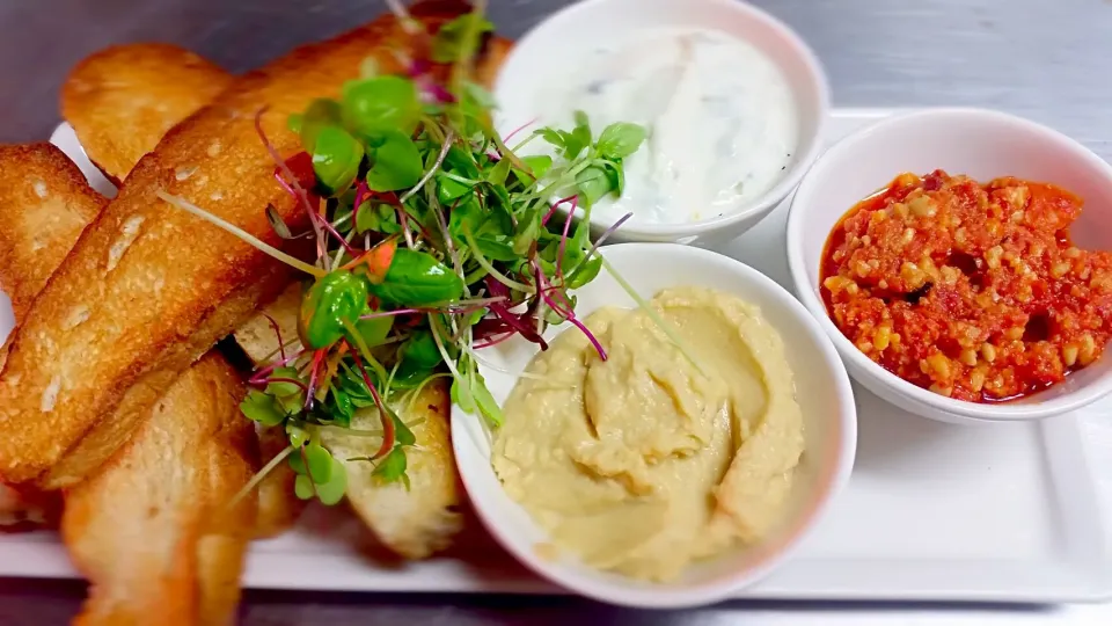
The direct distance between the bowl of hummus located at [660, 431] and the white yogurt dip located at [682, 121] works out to 9.2 centimeters.
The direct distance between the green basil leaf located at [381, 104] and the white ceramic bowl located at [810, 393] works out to 11.4 centimeters.
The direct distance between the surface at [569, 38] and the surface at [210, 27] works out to 17.3 centimeters.
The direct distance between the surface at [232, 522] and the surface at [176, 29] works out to 23.8 centimeters.
